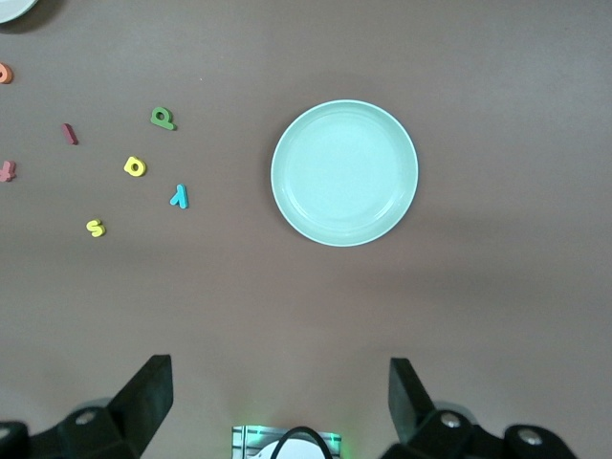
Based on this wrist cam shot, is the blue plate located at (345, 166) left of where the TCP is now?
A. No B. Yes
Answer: A.
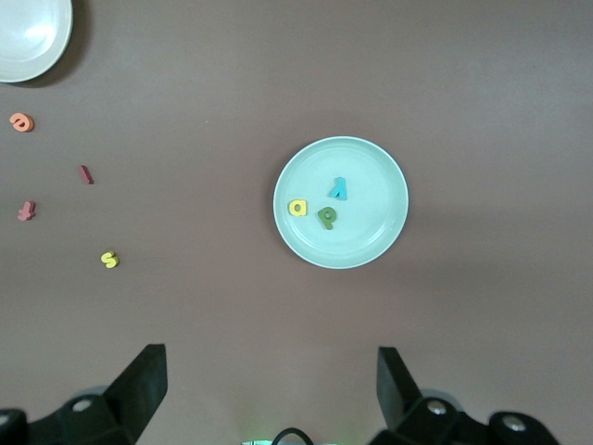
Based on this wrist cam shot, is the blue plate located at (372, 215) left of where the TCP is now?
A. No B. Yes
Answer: A.
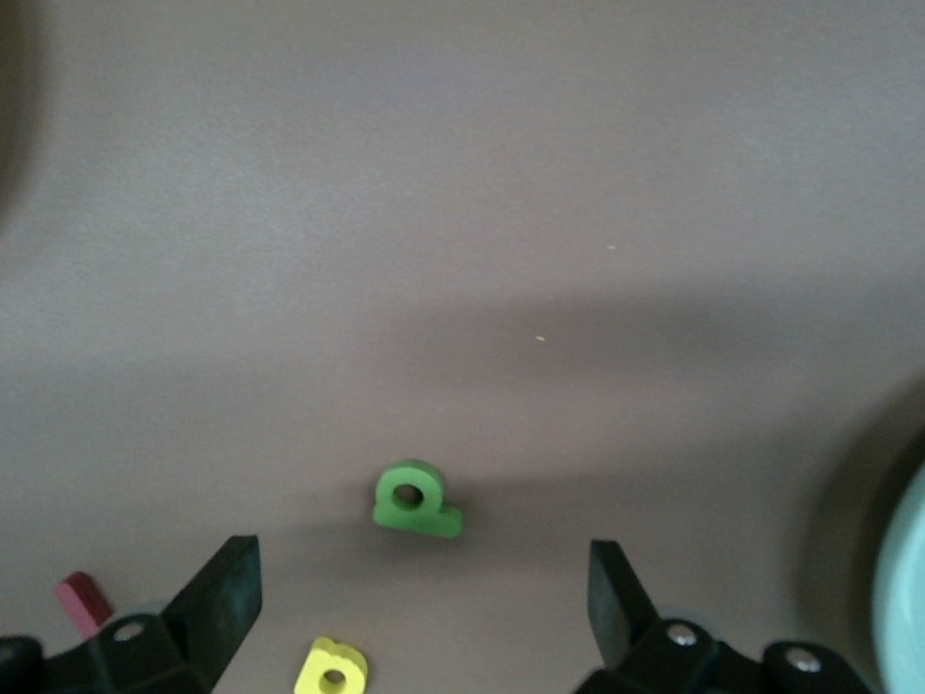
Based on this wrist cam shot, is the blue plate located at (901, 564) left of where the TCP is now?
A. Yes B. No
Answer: B.
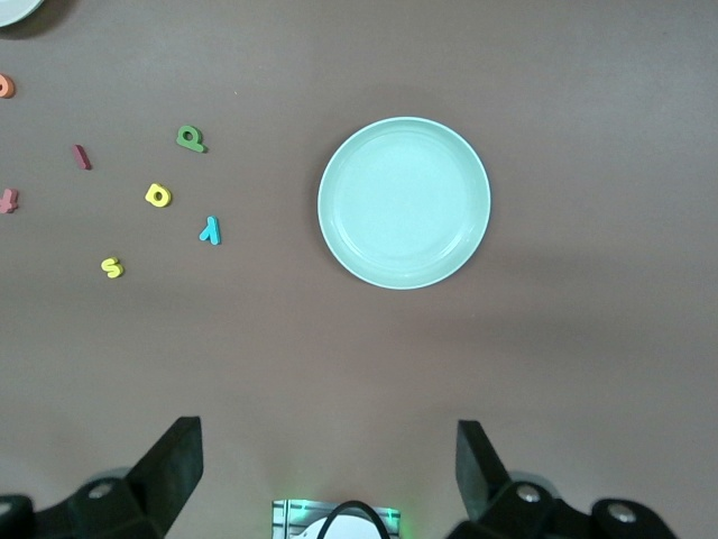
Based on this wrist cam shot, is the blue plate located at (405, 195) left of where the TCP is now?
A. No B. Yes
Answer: A.
